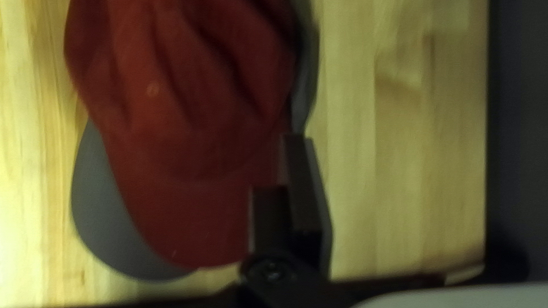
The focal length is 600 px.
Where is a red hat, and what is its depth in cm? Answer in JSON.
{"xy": [178, 38], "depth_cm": 38.7}
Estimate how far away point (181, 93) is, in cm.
39.3
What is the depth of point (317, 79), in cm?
54.9
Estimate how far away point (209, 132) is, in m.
0.41
